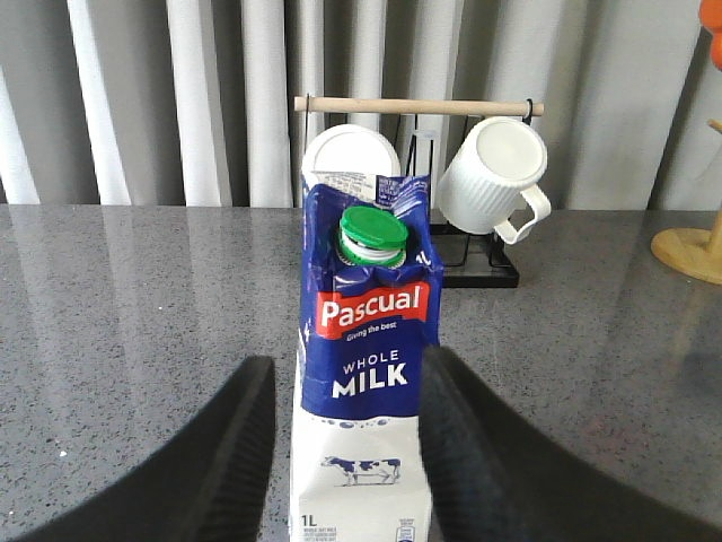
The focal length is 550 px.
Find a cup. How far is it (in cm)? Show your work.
Location: (500, 160)
Opposite edges: (472, 232), (535, 131)
Apparent size = sqrt((535 - 472)**2 + (232 - 131)**2) = 119 px
True size ~ 11.6 cm
Distance = focal length * true size / apparent size = 550 * 11.6 / 119 = 53.6 cm
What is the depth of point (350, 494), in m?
0.277
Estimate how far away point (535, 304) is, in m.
0.549
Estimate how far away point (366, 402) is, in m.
0.245
